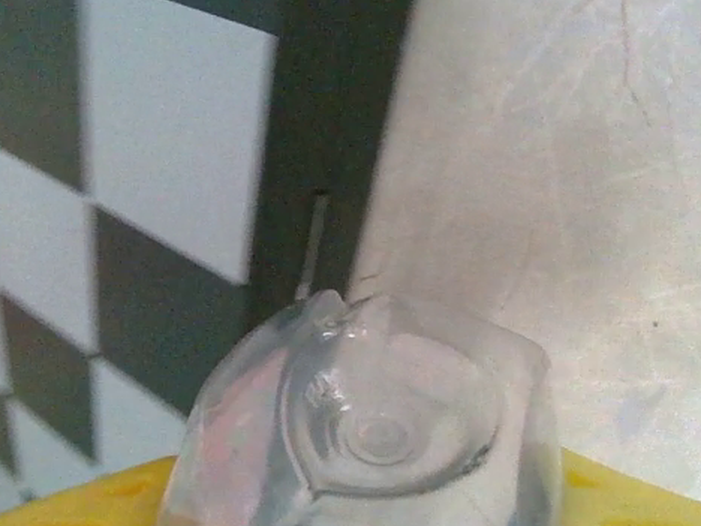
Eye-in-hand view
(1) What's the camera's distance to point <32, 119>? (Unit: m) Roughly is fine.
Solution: Around 0.11 m.
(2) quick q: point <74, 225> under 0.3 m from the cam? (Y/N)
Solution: Y
